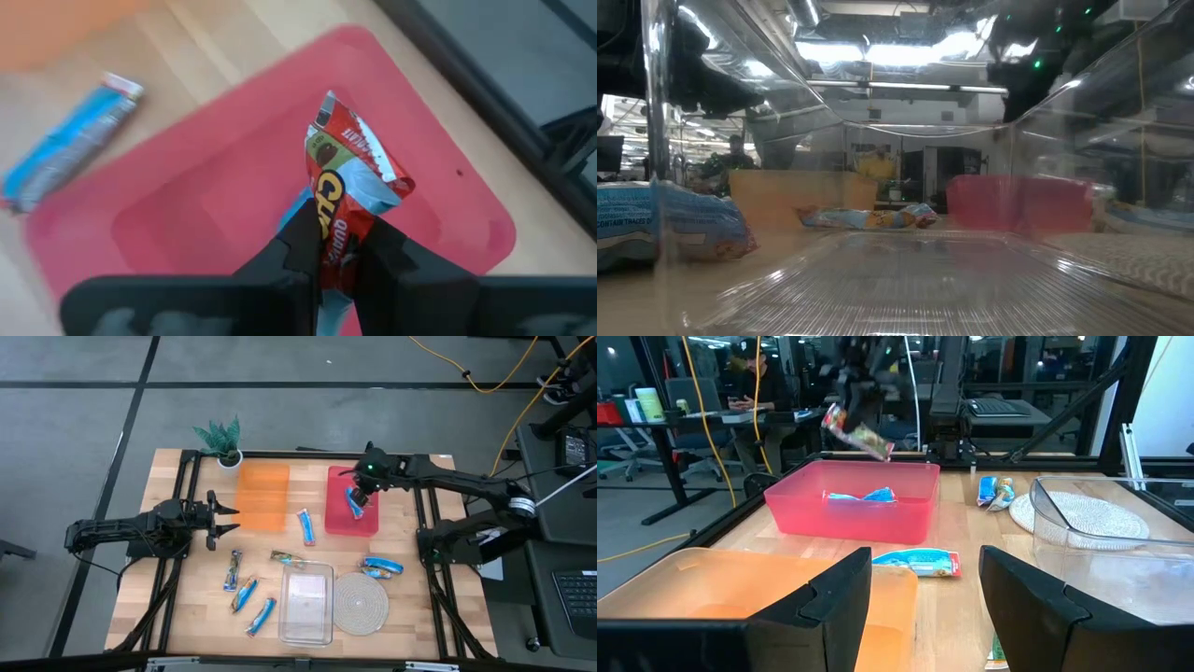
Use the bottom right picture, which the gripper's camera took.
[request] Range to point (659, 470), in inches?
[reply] 142.4 inches
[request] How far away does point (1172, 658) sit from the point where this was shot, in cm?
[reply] 3.9 centimetres
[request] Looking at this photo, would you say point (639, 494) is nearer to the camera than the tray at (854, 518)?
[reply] Nope
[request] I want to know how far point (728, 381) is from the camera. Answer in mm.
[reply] 2461 millimetres
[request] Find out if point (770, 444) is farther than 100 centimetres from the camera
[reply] Yep
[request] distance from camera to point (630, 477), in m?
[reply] 3.270 metres
